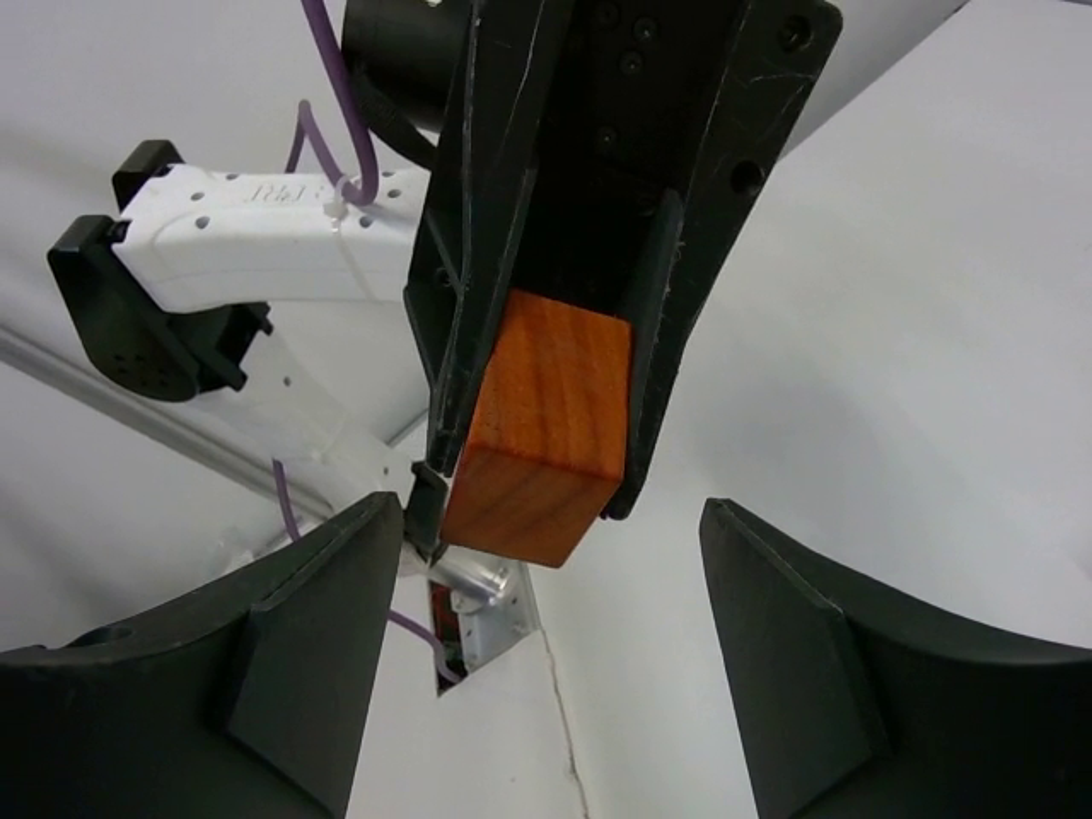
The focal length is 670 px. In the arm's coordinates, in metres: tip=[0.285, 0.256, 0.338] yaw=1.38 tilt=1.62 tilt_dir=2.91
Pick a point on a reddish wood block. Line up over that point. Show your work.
Reddish wood block: at (540, 470)
Where the gripper would land: (545, 515)
Gap right in the image ~ 0.016 m
Gap up in the image ~ -0.009 m (measured parallel to the ground, though from here the point appears above the landing spot)
Image right, in the arm's axes = (cos(yaw), sin(yaw)) = (cos(1.38), sin(1.38)) = (0.190, 0.982)
Image up, in the arm's axes = (-sin(yaw), cos(yaw)) = (-0.982, 0.190)
Move = gap right * image right + gap up * image up = 0.016 * (0.190, 0.982) + (-0.009) * (-0.982, 0.190) = (0.012, 0.014) m
Target = tip + move = (0.285, 0.256) + (0.012, 0.014) = (0.297, 0.270) m
Length of the move = sqrt(0.012**2 + 0.014**2) = 0.018 m
Already lined up (within 0.02 m)? 0.018 < 0.02, so yes
